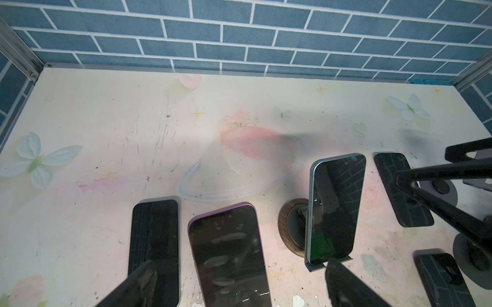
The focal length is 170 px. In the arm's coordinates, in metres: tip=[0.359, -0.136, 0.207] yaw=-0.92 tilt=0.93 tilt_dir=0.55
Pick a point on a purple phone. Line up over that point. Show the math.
Purple phone: pixel (226, 252)
Going straight down, the gripper lands at: (225, 264)
Gap right in the picture ≈ 0.000 m
Gap up in the picture ≈ 0.010 m
Picture right, in the arm's axes = (cos(yaw), sin(yaw)) = (cos(-0.92), sin(-0.92)) = (0.606, -0.796)
Picture up, in the arm's axes = (-sin(yaw), cos(yaw)) = (0.796, 0.606)
Move = gap right × picture right + gap up × picture up = 0.000 × (0.606, -0.796) + 0.010 × (0.796, 0.606) = (0.008, 0.006) m
Target = tip + move = (0.359, -0.136) + (0.008, 0.006) = (0.367, -0.130) m
Length of the move = √(0.008² + 0.006²) = 0.010 m
Lined up before the move (within 0.02 m)? 0.010 < 0.02, so yes
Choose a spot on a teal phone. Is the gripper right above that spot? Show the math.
Teal phone: pixel (335, 207)
Going straight down, the gripper lands at: (225, 264)
Gap right in the picture ≈ 0.140 m
Gap up in the picture ≈ 0.058 m
Picture right, in the arm's axes = (cos(yaw), sin(yaw)) = (cos(-0.92), sin(-0.92)) = (0.606, -0.796)
Picture up, in the arm's axes = (-sin(yaw), cos(yaw)) = (0.796, 0.606)
Move = gap right × picture right + gap up × picture up = 0.140 × (0.606, -0.796) + 0.058 × (0.796, 0.606) = (0.131, -0.076) m
Target = tip + move = (0.359, -0.136) + (0.131, -0.076) = (0.490, -0.212) m
Length of the move = √(0.131² + (-0.076)²) = 0.151 m
Lined up (within 0.02 m)? 0.151 ≥ 0.02, so no
